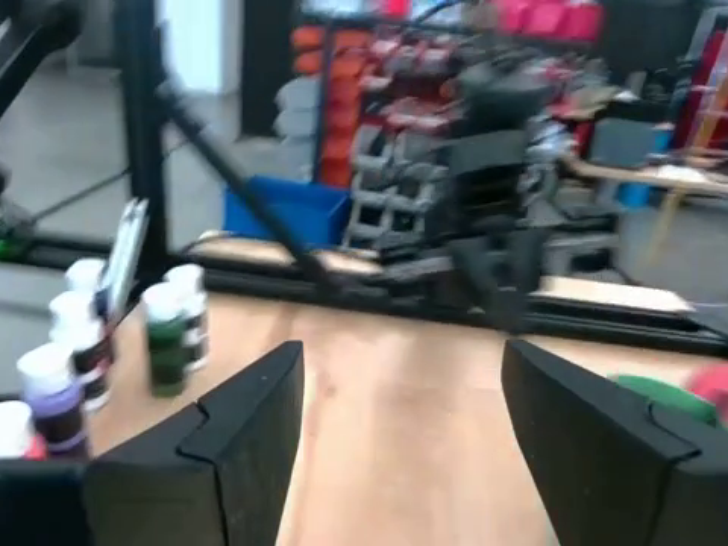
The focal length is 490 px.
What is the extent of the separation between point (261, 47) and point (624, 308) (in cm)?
320.7

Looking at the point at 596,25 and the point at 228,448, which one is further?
the point at 596,25

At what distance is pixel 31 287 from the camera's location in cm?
205.4

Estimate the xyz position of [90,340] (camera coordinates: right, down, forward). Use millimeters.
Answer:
(-212, 52, 376)

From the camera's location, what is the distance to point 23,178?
9.732 feet

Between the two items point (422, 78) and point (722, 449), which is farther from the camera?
point (422, 78)

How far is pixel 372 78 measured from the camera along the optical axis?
6.961ft

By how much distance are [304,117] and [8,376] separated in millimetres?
1630

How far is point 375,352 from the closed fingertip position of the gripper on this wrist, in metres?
0.419

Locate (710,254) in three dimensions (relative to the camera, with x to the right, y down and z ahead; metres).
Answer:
(2.214, -0.121, 3.170)

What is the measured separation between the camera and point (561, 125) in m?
2.022

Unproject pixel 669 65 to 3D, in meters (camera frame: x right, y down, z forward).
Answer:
(2.354, -1.595, 3.821)

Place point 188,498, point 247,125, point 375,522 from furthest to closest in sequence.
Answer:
1. point 247,125
2. point 375,522
3. point 188,498

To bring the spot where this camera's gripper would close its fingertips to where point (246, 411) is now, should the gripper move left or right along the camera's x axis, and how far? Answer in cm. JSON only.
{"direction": "left", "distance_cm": 2.5}

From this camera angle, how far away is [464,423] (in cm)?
44.4

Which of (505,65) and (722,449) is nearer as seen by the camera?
(722,449)

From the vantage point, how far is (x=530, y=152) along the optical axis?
0.345m

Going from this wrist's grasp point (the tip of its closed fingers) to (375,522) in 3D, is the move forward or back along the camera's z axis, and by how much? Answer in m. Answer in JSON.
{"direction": "forward", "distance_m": 0.234}

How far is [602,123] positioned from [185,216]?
2080 millimetres

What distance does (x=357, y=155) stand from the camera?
7.301 ft

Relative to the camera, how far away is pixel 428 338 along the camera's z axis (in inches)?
22.00

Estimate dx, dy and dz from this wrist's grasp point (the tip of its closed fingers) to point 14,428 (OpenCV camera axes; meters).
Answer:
(-0.194, 0.064, 0.147)

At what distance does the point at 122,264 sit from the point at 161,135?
0.144 metres

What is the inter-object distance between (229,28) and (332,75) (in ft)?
7.543

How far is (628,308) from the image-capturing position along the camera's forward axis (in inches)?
25.15

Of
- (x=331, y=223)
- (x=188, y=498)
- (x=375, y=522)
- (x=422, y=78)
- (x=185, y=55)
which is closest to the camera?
(x=188, y=498)

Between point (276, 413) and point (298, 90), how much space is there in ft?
8.091
